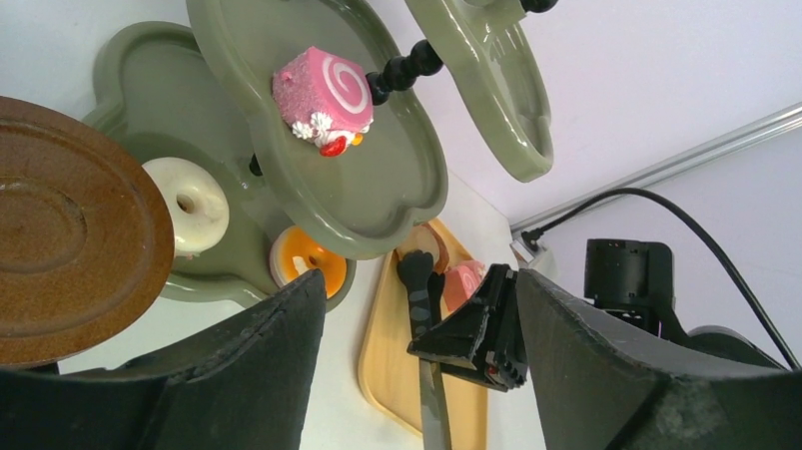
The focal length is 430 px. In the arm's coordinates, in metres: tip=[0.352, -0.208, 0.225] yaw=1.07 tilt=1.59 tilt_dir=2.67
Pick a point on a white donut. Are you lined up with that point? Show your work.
White donut: pixel (192, 193)
Spot straight below the gripper: (121, 408)
Error right in the picture ≈ -0.029 m (measured in the arm's xy plane; from this camera angle, the point appears right of the landing spot)
Error up in the picture ≈ 0.134 m
Picture right, in the arm's axes = (cos(yaw), sin(yaw)) = (cos(1.07), sin(1.07)) = (0.480, 0.877)
Picture up, in the arm's axes = (-sin(yaw), cos(yaw)) = (-0.877, 0.480)
Move = error right × picture right + error up × picture up = -0.029 × (0.480, 0.877) + 0.134 × (-0.877, 0.480) = (-0.131, 0.039) m
Target = tip + move = (0.352, -0.208) + (-0.131, 0.039) = (0.221, -0.169) m
Length of the move = √((-0.131)² + 0.039²) = 0.137 m
Lined up (within 0.02 m)? 0.137 ≥ 0.02, so no
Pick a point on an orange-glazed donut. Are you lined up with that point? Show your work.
Orange-glazed donut: pixel (295, 251)
Spot straight below the gripper: (121, 408)
Error right in the picture ≈ 0.063 m
Error up in the picture ≈ 0.137 m
Picture right, in the arm's axes = (cos(yaw), sin(yaw)) = (cos(1.07), sin(1.07)) = (0.480, 0.877)
Picture up, in the arm's axes = (-sin(yaw), cos(yaw)) = (-0.877, 0.480)
Move = error right × picture right + error up × picture up = 0.063 × (0.480, 0.877) + 0.137 × (-0.877, 0.480) = (-0.090, 0.121) m
Target = tip + move = (0.352, -0.208) + (-0.090, 0.121) = (0.262, -0.087) m
Length of the move = √((-0.090)² + 0.121²) = 0.151 m
Lined up (within 0.02 m)? 0.151 ≥ 0.02, so no
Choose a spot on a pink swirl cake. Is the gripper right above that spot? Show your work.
Pink swirl cake: pixel (322, 92)
Spot straight below the gripper: (121, 408)
Error right in the picture ≈ -0.028 m (measured in the arm's xy plane; from this camera angle, the point appears right of the landing spot)
Error up in the picture ≈ 0.135 m
Picture right, in the arm's axes = (cos(yaw), sin(yaw)) = (cos(1.07), sin(1.07)) = (0.480, 0.877)
Picture up, in the arm's axes = (-sin(yaw), cos(yaw)) = (-0.877, 0.480)
Move = error right × picture right + error up × picture up = -0.028 × (0.480, 0.877) + 0.135 × (-0.877, 0.480) = (-0.132, 0.040) m
Target = tip + move = (0.352, -0.208) + (-0.132, 0.040) = (0.220, -0.168) m
Length of the move = √((-0.132)² + 0.040²) = 0.138 m
Lined up (within 0.02 m)? 0.138 ≥ 0.02, so no
